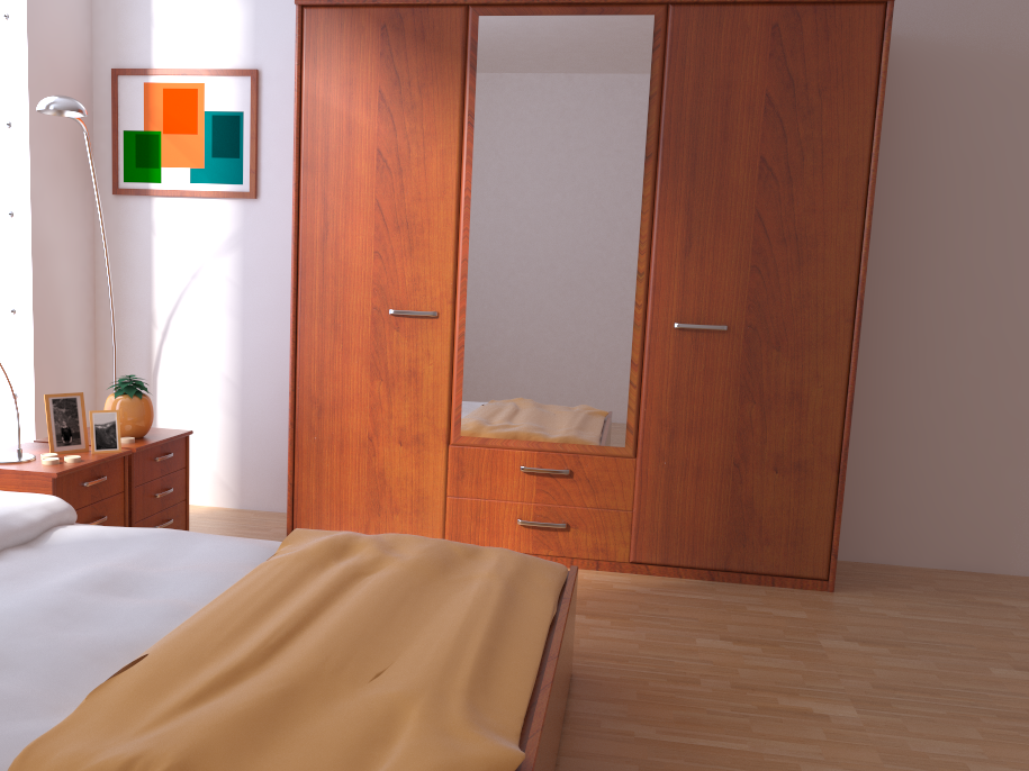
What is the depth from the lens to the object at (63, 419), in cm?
319.5
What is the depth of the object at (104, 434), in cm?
322.8
